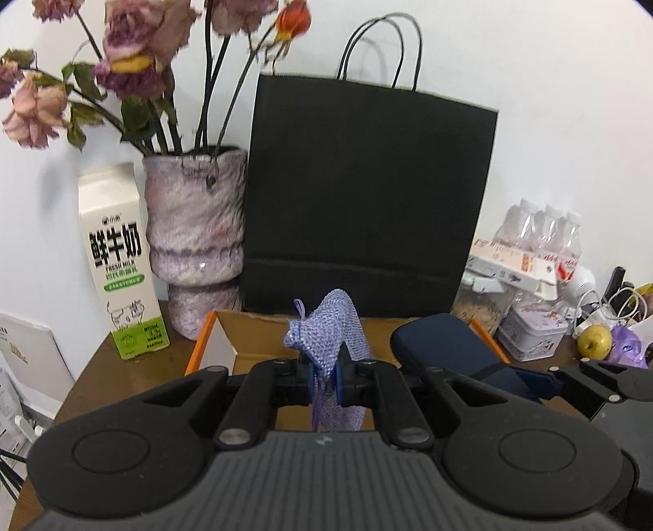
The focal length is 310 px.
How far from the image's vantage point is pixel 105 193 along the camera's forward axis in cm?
24.9

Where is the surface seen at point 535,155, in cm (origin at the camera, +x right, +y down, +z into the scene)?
(33.9, -18.8, 37.7)

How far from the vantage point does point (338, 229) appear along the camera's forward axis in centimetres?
31.7

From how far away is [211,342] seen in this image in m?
0.298

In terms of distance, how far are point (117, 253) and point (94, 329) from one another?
390 millimetres

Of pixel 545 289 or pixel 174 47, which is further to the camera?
pixel 545 289

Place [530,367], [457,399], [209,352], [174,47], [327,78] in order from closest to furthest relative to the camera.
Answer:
1. [457,399]
2. [174,47]
3. [327,78]
4. [209,352]
5. [530,367]

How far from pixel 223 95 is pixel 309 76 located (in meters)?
0.149

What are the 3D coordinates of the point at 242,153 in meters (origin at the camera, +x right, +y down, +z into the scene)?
(-0.088, -0.128, 0.301)

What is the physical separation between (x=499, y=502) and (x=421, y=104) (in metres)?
0.308

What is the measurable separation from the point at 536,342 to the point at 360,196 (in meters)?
0.342

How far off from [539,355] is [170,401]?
507 mm

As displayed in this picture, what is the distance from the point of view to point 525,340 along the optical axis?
14.80 inches

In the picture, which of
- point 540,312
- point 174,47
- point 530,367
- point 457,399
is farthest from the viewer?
point 540,312

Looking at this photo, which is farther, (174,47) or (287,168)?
(287,168)

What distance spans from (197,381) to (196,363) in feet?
0.632

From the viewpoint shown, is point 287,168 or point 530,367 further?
point 530,367

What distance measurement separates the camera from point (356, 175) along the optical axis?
292 mm

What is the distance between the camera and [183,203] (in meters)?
0.278

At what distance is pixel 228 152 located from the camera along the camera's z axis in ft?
0.939

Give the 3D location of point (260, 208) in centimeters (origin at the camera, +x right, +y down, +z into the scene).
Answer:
(-6.6, -6.7, 30.7)

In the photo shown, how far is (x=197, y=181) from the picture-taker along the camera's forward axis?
275 mm

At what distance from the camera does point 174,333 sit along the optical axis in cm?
38.2
